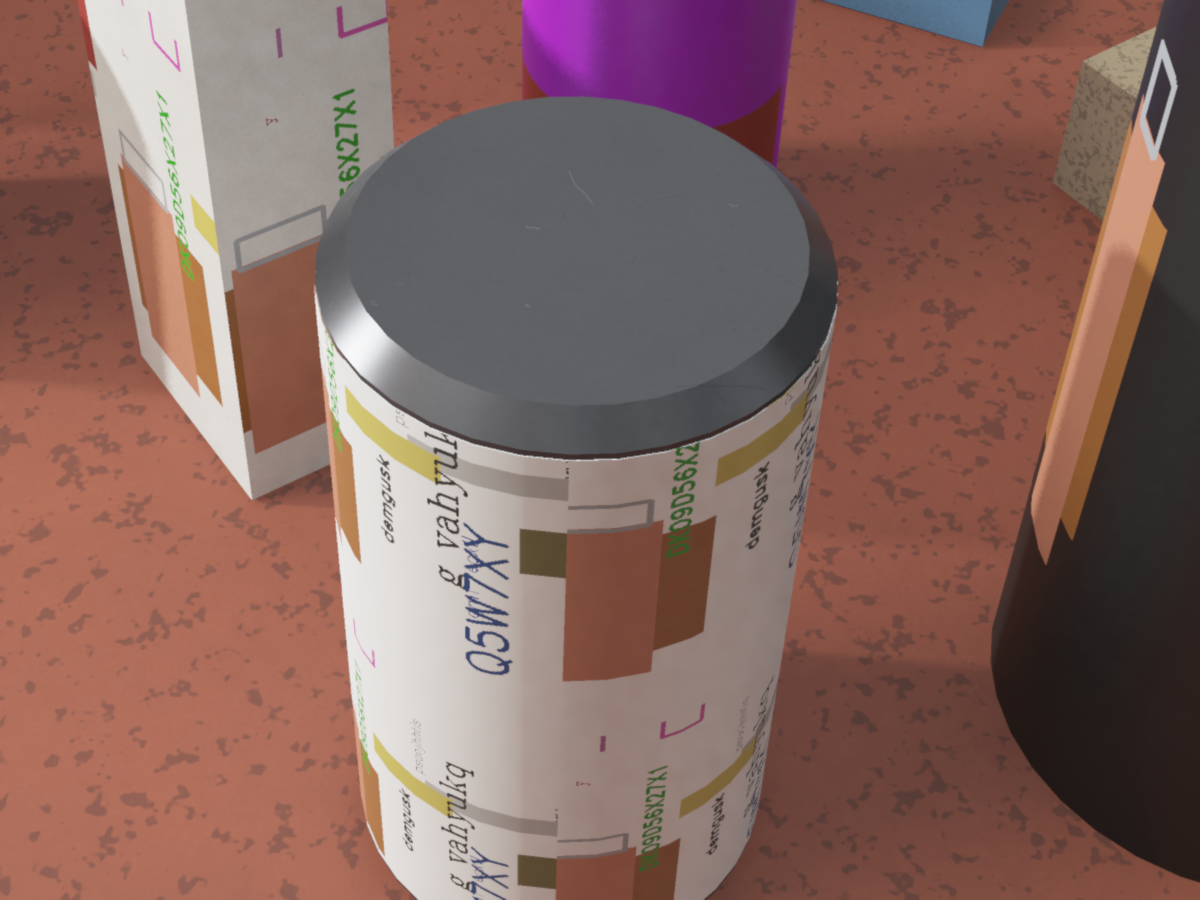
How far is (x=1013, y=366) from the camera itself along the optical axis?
42.2cm

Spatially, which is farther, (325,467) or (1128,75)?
(1128,75)

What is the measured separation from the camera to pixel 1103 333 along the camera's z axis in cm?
29.9

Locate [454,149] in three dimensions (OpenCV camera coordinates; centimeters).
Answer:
(-1.9, -3.9, 27.1)

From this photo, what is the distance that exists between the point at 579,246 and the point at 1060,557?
0.109 m

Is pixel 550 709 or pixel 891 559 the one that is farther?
pixel 891 559

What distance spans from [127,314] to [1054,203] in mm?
201

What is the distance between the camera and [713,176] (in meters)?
0.269

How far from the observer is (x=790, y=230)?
0.860ft

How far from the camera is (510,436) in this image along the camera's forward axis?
9.47 inches

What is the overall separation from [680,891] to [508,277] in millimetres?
114

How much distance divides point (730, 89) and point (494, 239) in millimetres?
144

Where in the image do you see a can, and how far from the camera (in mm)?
[569,491], 245 mm

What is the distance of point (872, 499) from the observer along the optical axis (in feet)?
1.299

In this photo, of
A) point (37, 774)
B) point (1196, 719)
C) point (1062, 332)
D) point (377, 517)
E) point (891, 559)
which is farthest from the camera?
point (1062, 332)

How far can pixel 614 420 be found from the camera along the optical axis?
0.240 m

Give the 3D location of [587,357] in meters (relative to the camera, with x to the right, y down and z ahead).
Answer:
(-0.001, -0.011, 0.245)

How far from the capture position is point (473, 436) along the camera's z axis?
0.792 ft
